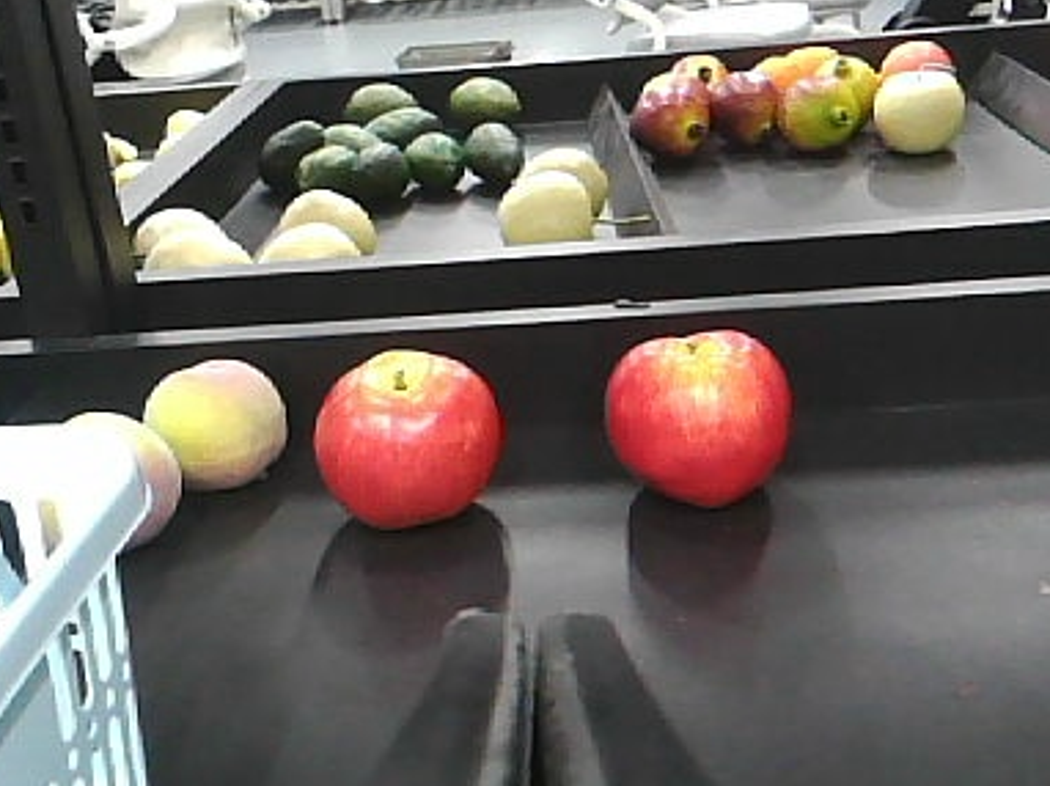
> How far does the camera sit from the apple at (408, 430)?
27 inches
> Quick check: width of the apple at (408, 430)?
4 inches
